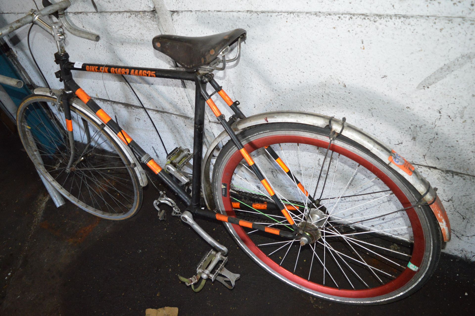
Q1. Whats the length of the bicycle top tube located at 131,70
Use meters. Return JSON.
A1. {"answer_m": 0.49}

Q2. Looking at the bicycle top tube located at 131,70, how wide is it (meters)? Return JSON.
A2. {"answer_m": 0.03}

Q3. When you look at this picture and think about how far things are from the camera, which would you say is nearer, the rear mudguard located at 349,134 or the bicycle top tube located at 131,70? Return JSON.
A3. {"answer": "rear mudguard"}

